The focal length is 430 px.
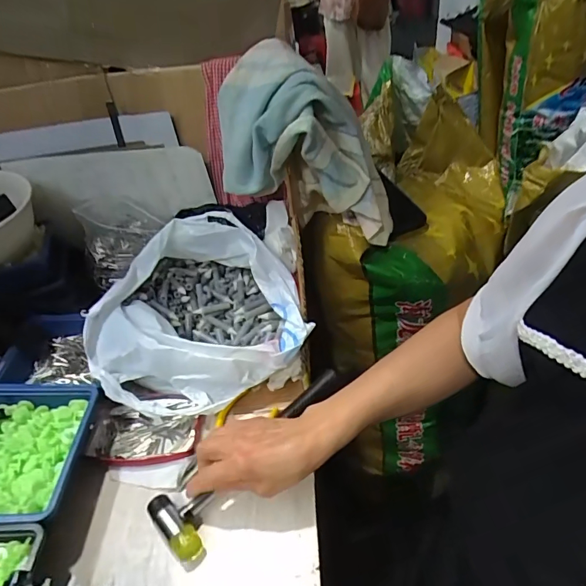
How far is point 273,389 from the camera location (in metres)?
0.51

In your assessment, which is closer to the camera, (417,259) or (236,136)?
(236,136)

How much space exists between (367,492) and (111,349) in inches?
22.22

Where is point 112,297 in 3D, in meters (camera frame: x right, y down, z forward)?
(-0.226, 0.006, 0.543)

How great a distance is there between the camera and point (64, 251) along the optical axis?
2.305 feet

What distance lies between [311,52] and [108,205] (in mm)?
2418

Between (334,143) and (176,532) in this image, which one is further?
(334,143)

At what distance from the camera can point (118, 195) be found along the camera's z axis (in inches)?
24.69

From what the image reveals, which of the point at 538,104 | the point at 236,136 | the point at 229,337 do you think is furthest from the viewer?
the point at 538,104

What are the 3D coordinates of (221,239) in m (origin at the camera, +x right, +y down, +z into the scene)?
(-0.090, -0.067, 0.549)

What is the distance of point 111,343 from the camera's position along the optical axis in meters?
0.52

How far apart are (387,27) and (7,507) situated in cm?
220.7

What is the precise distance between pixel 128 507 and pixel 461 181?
25.17 inches

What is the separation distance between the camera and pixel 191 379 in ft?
1.59

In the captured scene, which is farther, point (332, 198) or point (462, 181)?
point (462, 181)

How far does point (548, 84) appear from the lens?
1354mm

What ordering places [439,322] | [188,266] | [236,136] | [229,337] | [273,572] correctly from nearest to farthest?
[273,572], [439,322], [236,136], [229,337], [188,266]

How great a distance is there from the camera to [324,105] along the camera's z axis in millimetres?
439

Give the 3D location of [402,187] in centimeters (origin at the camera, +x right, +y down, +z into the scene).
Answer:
(17.2, -16.7, 68.3)

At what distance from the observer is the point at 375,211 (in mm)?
495

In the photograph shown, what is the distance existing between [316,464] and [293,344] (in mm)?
144

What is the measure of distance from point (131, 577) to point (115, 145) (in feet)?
1.69

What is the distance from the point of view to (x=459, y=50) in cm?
189.7
